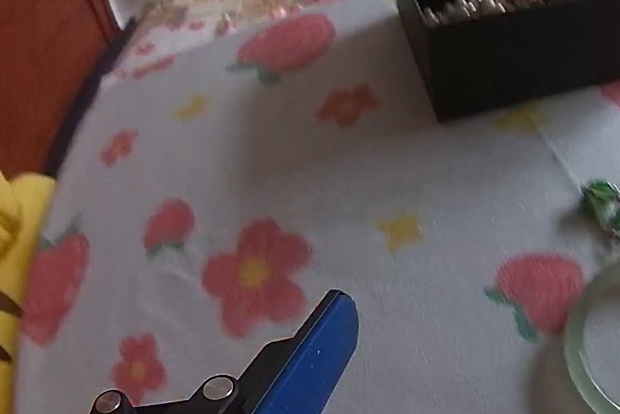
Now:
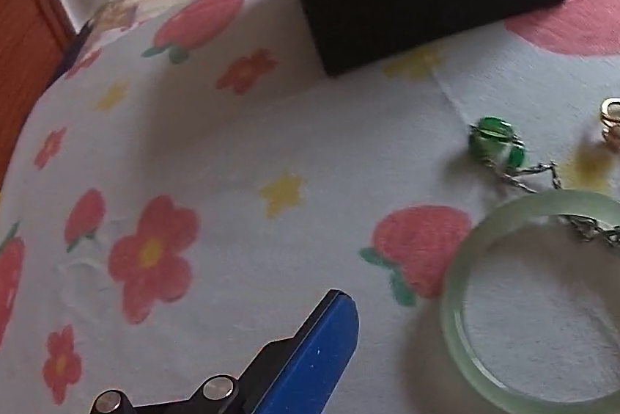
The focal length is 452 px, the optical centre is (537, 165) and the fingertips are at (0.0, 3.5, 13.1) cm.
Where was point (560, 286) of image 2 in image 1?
out of view
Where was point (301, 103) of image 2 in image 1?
[411, 144]
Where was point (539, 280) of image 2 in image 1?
out of view
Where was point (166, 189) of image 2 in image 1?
[269, 211]
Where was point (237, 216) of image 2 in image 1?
[353, 247]
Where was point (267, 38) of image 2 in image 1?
[364, 74]
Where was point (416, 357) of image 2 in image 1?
[539, 384]
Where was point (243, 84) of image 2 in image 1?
[346, 117]
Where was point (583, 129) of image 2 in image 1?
out of view
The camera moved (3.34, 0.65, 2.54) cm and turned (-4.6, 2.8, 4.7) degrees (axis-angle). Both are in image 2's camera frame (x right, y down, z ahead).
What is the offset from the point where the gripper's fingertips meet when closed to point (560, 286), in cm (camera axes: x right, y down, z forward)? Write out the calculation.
Match in image 1: out of view, so can't triangulate
Depth by eye ≈ 13.2 cm
Right of the camera = (x − centre x) × depth / focal length = (560 − 537) × 13.2 / 452 = 0.7 cm
Down from the camera = (y − centre y) × depth / focal length = (286 − 165) × 13.2 / 452 = 3.5 cm
From the fingertips = (right, down, depth) − fingertips = (0.7, 3.5, 13.2) − (0.0, 3.5, 13.1) = (0.7, 0.0, 0.1) cm
Between the fingers? yes
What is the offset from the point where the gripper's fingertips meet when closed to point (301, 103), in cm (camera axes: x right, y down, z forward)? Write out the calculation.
Match in image 1: (411, 144)
Lens distortion: too large to triangulate
Depth by eye ≈ 17.8 cm
Right of the camera ≈ -10.4 cm
Down from the camera ≈ -2.7 cm
From the fingertips = (right, down, depth) − fingertips = (-10.4, -2.7, 17.8) − (0.0, 3.5, 13.1) = (-10.4, -6.2, 4.7) cm
Between the fingers? no
